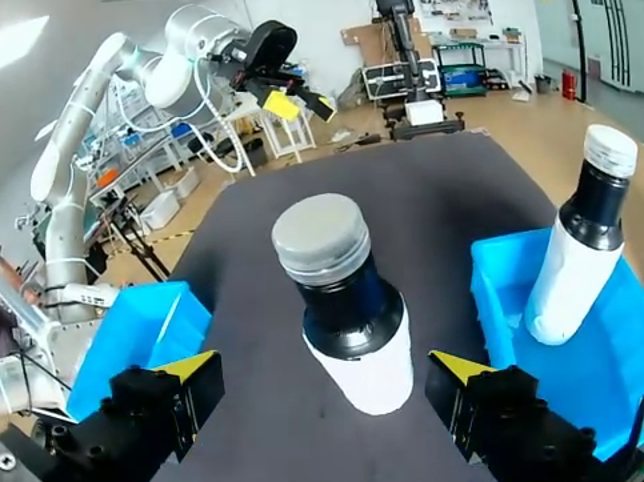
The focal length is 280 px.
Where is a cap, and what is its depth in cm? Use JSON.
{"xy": [320, 236], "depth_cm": 11.1}
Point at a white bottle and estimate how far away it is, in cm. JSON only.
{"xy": [572, 293], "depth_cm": 16.2}
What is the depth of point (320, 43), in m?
2.984
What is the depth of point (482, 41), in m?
2.584
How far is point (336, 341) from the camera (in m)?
0.143
